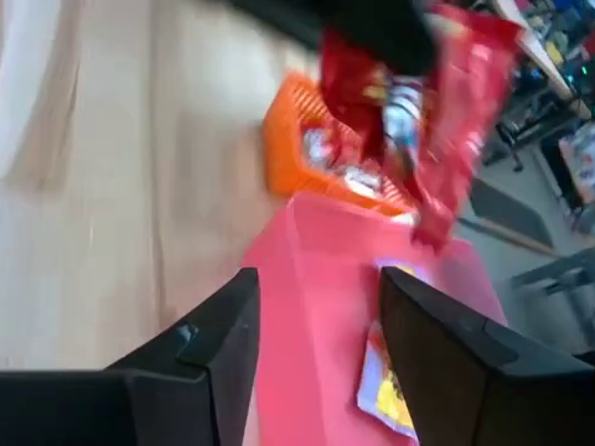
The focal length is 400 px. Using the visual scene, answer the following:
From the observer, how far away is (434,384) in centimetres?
7.9

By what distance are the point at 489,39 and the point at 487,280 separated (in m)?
0.326

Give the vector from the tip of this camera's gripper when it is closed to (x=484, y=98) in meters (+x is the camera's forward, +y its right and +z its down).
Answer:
(0.030, 0.056, -0.061)

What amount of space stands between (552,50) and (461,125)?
3.606 m

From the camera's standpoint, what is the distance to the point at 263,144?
37.7cm

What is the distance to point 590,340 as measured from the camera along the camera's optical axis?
2760mm

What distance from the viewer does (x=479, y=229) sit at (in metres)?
2.862

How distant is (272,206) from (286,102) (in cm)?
9.0

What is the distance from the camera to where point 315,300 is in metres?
0.336

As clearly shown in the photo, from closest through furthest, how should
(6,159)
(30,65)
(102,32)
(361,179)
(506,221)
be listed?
(6,159), (30,65), (102,32), (361,179), (506,221)

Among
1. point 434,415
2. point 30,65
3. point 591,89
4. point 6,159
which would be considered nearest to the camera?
point 434,415

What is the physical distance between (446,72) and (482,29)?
19mm

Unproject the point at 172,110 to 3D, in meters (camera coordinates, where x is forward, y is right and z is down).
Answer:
(0.328, -0.102, -0.092)

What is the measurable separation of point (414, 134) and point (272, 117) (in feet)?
0.797

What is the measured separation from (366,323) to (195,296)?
0.544ft

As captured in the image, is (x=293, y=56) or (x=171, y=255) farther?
(x=293, y=56)

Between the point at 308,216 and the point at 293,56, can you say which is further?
the point at 293,56

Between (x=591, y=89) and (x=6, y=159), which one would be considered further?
(x=591, y=89)

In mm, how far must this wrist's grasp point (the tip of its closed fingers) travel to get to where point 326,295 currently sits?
242

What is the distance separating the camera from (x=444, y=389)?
76mm

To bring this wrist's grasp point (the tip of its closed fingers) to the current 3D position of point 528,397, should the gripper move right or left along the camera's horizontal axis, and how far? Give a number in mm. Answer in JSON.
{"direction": "right", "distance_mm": 22}

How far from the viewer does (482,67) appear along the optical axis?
13.7 cm

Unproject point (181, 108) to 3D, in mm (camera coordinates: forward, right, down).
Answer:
(336, -97, -96)

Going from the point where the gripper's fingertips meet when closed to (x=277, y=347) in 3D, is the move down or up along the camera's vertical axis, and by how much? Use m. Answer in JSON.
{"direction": "down", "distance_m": 0.058}

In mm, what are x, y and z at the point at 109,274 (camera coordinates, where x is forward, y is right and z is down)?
(237, -111, 30)

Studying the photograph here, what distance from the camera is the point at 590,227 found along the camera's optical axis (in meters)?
3.707

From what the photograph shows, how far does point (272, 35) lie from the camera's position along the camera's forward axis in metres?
0.492
